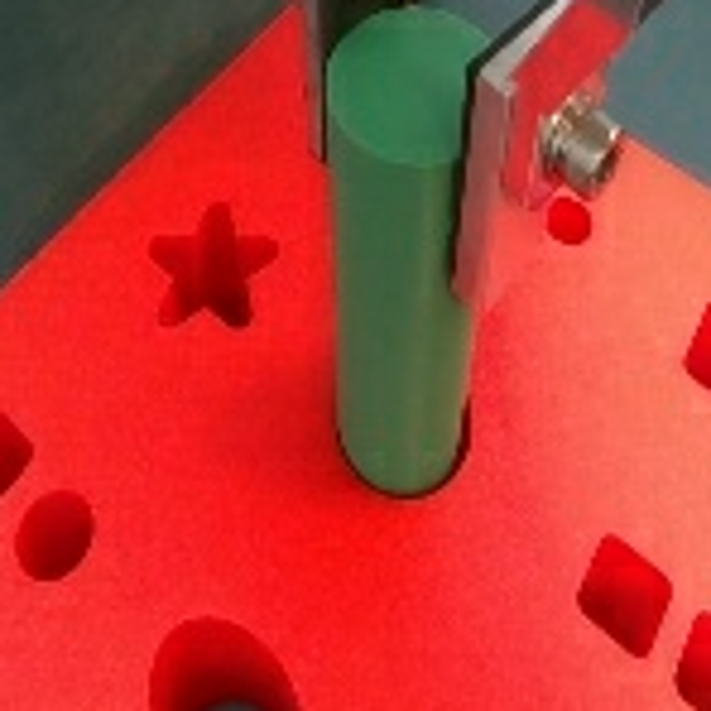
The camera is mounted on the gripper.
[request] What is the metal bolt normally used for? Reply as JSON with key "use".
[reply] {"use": "fastening parts together"}
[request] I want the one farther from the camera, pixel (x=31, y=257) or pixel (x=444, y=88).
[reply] Pixel (x=31, y=257)
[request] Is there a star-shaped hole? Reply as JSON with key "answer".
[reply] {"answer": "yes"}
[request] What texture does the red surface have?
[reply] Fine, slightly grainy
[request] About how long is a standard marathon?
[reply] A marathon is about 42.2 kilometres long.
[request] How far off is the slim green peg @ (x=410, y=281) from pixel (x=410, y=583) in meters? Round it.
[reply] ~0.06 m
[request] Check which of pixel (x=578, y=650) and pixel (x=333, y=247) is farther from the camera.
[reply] Pixel (x=578, y=650)
